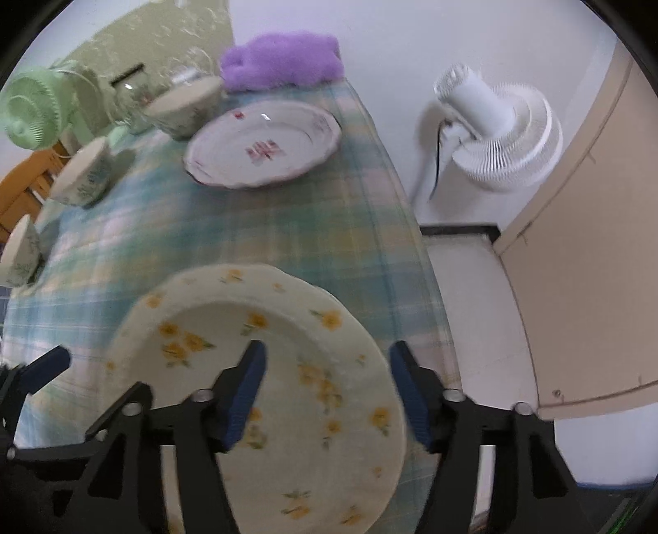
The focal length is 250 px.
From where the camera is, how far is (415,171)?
0.718 metres

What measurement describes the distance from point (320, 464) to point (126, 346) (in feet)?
0.506

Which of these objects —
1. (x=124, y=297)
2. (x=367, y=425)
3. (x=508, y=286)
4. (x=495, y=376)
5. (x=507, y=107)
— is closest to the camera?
(x=367, y=425)

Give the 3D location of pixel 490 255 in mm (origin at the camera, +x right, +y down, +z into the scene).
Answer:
(807, -126, 1068)

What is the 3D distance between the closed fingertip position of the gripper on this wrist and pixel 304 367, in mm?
31

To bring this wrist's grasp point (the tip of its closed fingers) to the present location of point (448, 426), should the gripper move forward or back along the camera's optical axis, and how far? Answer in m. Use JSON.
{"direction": "back", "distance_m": 0.065}

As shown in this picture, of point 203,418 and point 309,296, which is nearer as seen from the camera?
point 203,418

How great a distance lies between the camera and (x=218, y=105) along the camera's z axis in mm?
276

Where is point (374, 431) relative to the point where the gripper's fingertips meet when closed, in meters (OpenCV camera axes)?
(0.026, 0.050, -0.004)

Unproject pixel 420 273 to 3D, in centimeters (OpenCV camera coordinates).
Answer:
(7.8, -0.6, 20.2)

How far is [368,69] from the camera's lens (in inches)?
15.91

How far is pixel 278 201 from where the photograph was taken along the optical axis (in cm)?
23.4

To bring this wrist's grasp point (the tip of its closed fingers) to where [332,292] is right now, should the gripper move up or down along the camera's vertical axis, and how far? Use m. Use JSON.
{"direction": "up", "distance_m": 0.028}

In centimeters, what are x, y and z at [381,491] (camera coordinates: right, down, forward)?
(3.1, 12.1, 10.6)

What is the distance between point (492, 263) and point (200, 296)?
1273mm

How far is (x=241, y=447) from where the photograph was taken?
0.139m

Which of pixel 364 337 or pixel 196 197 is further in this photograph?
pixel 196 197

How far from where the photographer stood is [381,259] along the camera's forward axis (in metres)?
0.207

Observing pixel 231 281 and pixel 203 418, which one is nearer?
pixel 203 418

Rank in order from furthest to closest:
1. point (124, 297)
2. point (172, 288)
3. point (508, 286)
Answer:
point (508, 286)
point (124, 297)
point (172, 288)

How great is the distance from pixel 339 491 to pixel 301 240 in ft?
0.637

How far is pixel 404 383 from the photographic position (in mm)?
91

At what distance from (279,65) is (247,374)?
0.465 metres

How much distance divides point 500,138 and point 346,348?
50.2cm

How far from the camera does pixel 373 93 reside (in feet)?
1.526

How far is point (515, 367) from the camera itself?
83.9 centimetres

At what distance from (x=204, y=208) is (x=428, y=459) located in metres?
0.301
